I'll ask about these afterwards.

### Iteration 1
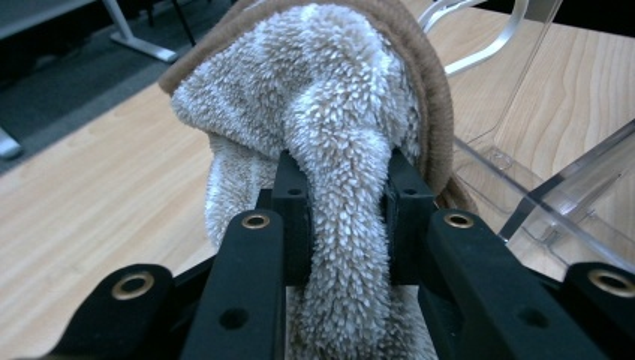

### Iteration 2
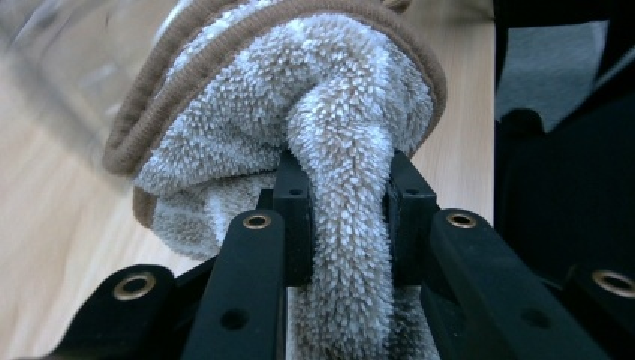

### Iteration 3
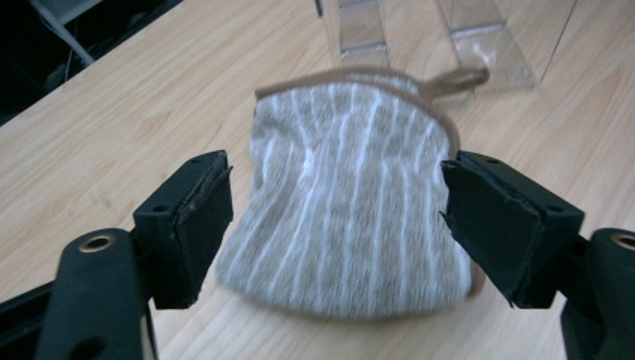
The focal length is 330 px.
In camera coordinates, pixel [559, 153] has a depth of 20.3 cm.
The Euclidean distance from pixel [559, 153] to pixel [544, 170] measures 1.7 cm.
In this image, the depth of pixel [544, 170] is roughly 19.9 cm.
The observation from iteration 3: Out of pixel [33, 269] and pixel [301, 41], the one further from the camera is pixel [301, 41].
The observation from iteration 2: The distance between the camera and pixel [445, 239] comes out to 7.2 cm.
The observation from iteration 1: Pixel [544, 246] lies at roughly 20.4 cm from the camera.
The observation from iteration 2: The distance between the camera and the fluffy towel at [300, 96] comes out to 9.9 cm.
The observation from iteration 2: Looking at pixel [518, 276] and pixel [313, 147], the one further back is pixel [313, 147].
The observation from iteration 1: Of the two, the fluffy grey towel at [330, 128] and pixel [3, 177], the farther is pixel [3, 177].
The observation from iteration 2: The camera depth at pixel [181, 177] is 11.1 cm.
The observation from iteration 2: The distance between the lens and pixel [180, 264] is 19.2 cm.
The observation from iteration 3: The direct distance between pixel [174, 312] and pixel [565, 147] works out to 26.6 cm.
